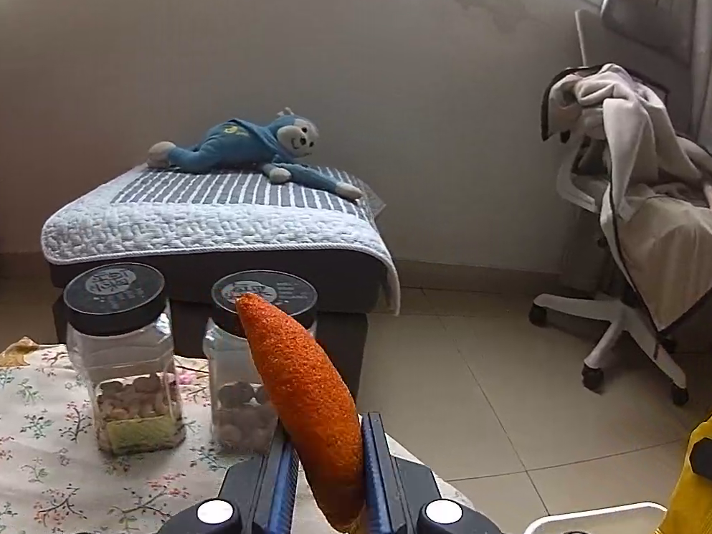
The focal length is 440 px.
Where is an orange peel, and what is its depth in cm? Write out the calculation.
Pixel: (303, 398)
Opposite edges: (283, 429), (353, 397)
Size in the image = sqrt((353 - 283)**2 + (429 - 397)**2) = 77 px
Actual size ~ 2.0 cm
Distance = focal length * actual size / size in the image = 440 * 2.0 / 77 = 11.4 cm
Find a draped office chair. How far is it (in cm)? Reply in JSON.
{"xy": [647, 218], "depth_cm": 74.5}
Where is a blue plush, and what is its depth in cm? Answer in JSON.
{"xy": [236, 147], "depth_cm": 85.3}
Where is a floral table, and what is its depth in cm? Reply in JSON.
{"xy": [7, 490], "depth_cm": 31.5}
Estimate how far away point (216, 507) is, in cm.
8.0
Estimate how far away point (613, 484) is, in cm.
71.9
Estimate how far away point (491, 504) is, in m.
0.686
